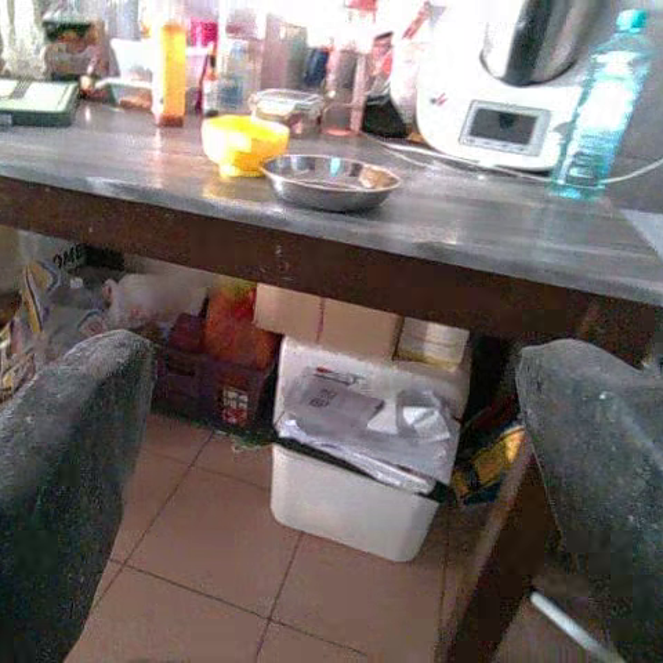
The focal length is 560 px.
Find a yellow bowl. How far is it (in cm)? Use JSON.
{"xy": [238, 141], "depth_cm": 64.5}
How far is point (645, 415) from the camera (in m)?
0.072
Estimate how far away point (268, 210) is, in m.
0.586
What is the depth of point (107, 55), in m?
1.227
